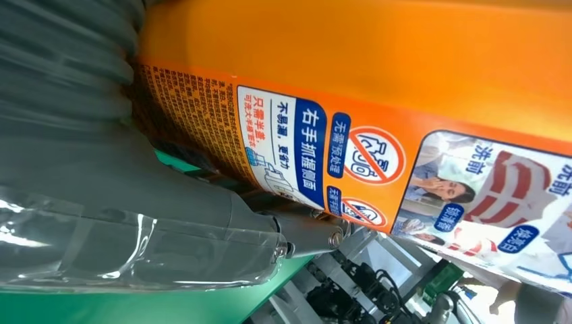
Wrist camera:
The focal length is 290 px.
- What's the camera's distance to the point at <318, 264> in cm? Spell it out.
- One hundred thirty-nine centimetres
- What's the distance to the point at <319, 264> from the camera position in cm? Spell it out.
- One hundred thirty-eight centimetres
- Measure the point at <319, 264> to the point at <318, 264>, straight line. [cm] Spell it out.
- One centimetre
